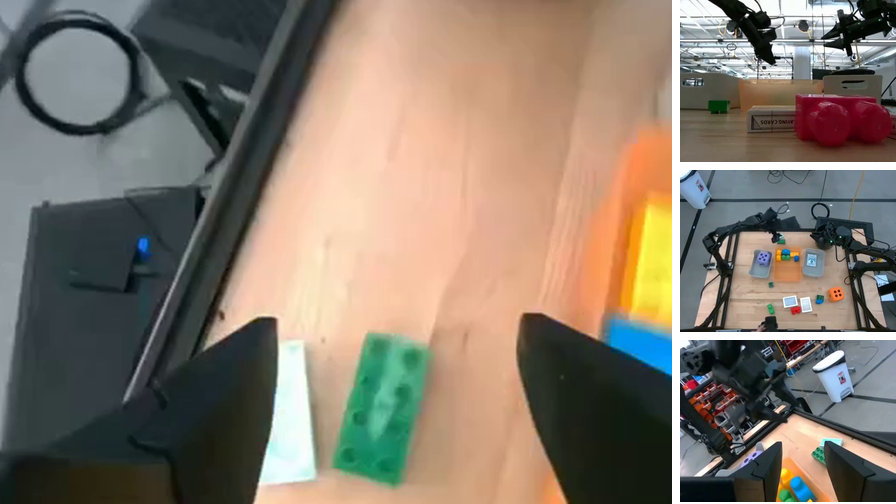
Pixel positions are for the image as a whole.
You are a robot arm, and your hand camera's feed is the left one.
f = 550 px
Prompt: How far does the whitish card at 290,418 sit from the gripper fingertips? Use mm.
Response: 166 millimetres in a straight line.

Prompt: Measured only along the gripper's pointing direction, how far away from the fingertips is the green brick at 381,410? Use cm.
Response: Something like 10.8 centimetres.

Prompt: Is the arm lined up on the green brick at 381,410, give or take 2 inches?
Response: no

